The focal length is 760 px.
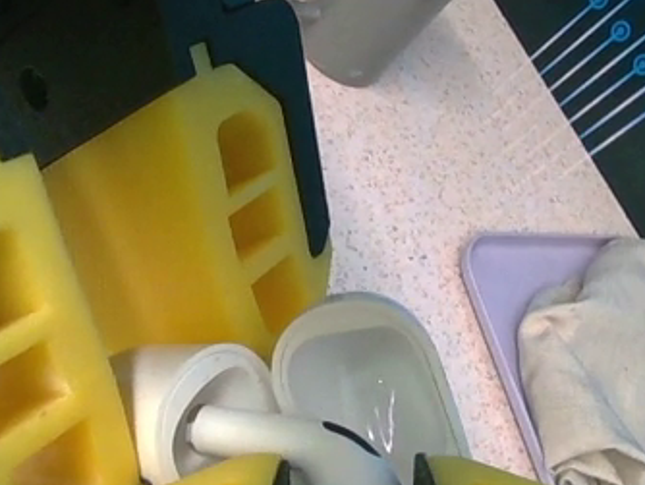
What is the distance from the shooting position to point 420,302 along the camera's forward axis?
475 millimetres

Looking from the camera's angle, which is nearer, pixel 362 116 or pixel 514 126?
pixel 362 116

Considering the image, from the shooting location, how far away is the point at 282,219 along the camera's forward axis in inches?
4.25

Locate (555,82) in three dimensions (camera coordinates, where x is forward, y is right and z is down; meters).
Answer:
(0.705, 0.221, -0.152)

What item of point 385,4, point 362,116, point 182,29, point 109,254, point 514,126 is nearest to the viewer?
point 182,29

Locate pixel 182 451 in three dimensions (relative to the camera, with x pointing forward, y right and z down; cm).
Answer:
(9.2, -1.7, 2.5)

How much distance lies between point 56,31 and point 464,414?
0.393 meters

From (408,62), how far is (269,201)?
1.703 ft

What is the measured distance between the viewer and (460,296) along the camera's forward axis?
1.629 ft

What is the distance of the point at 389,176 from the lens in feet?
1.698

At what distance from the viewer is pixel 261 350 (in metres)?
0.106

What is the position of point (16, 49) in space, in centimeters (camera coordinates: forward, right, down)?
(10.2, -4.1, -2.6)

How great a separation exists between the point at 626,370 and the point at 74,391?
0.505 m

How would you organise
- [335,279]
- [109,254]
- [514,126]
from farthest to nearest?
[514,126] → [335,279] → [109,254]

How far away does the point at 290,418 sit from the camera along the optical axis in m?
0.096

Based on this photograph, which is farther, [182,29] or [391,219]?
[391,219]

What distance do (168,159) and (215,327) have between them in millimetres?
24

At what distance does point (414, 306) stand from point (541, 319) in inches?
3.41

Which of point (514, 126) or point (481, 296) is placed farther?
point (514, 126)

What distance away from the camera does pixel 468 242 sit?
512mm

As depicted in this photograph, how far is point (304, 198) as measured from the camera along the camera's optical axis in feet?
0.365

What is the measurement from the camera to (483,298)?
1.638ft

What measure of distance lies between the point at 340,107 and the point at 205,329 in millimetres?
437
